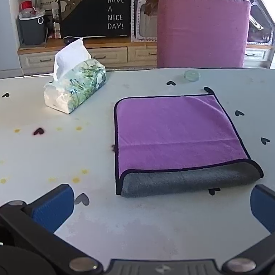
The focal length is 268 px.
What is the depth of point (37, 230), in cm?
7.6
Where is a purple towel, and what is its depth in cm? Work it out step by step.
Position in the image: (177, 132)
Endpoints: (113, 149), (242, 141)
Size in the image = √((242 - 113)² + (149 - 141)²) = 129 px
Actual size ≈ 29.9 cm
Distance from the camera = focal length × actual size / size in the image = 268 × 29.9 / 129 = 62.1 cm
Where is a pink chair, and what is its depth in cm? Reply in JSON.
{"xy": [202, 32], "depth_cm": 197.9}
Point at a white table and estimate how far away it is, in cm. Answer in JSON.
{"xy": [20, 150], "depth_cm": 54.6}
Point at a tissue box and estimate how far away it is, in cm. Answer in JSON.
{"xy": [75, 87], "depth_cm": 64.5}
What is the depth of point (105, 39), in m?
2.22
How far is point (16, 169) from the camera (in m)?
0.50
